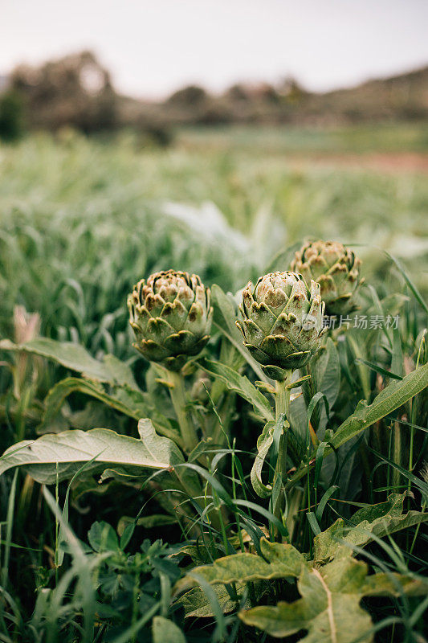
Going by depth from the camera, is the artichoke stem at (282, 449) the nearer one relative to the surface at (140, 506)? Yep
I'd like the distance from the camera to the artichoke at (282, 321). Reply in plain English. About 55.8 cm from the camera.
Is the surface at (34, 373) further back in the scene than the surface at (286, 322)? Yep
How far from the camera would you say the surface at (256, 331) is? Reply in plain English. It's about 57.3 cm away.
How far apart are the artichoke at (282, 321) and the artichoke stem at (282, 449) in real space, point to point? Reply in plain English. It's about 13.9 cm.
